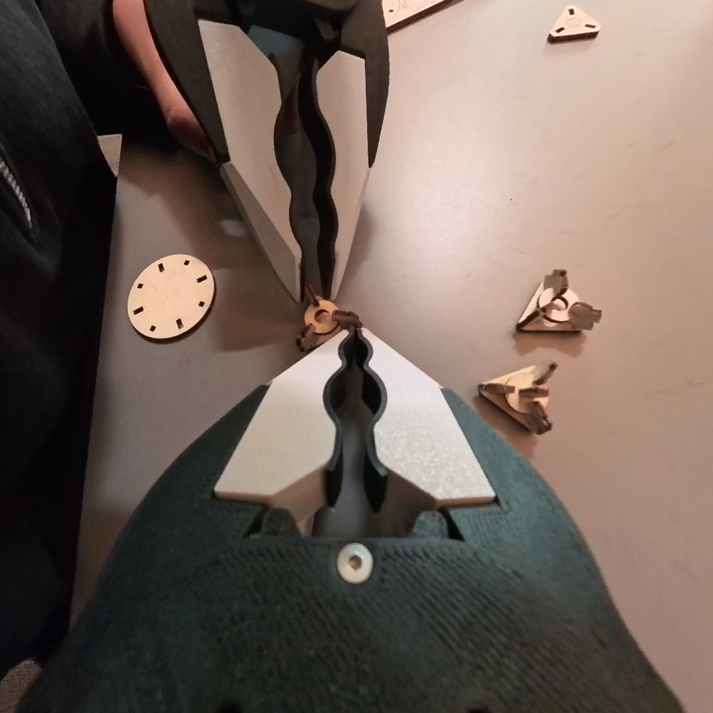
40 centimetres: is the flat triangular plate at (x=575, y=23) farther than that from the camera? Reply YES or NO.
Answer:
NO
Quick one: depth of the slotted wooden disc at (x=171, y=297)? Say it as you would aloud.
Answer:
seventeen centimetres
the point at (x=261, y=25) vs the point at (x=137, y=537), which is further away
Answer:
the point at (x=261, y=25)
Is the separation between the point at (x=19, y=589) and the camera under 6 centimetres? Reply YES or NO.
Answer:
NO
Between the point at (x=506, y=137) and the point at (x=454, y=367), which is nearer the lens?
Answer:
the point at (x=454, y=367)
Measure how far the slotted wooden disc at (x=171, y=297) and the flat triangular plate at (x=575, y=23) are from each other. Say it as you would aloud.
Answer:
thirty centimetres
